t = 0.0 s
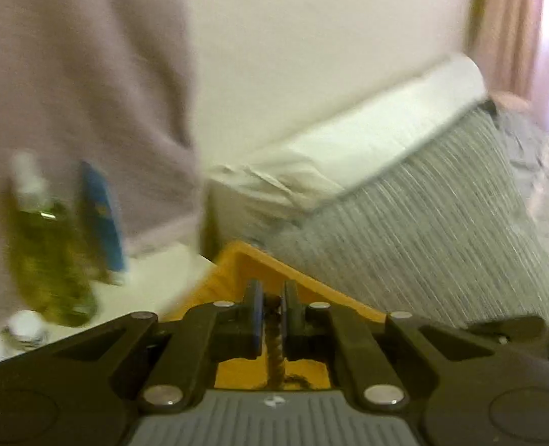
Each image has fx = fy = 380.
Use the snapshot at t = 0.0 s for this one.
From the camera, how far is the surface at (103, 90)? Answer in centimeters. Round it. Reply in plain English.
Roughly 29cm from the viewpoint.
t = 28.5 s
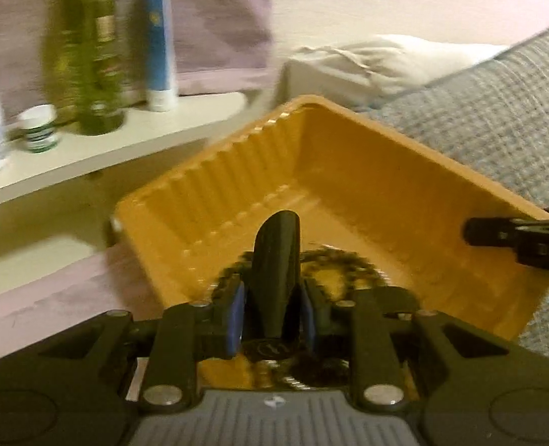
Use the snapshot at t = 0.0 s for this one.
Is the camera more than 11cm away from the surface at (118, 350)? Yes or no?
no
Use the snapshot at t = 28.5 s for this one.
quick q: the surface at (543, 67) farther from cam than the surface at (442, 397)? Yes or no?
yes
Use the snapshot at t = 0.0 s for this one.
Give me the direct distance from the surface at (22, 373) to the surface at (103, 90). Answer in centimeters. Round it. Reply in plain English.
That's roughly 29cm.
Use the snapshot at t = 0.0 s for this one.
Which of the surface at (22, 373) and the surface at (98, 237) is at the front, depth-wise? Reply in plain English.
Going with the surface at (22, 373).
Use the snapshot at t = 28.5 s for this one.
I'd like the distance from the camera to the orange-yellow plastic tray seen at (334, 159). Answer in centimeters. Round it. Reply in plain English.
34cm, roughly.
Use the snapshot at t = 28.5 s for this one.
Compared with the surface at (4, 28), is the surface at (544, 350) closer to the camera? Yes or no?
no
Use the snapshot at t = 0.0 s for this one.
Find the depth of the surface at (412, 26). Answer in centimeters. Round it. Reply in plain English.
The depth is 94cm.
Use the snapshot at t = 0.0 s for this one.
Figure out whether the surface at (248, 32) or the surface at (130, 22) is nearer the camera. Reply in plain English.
The surface at (130, 22) is closest.
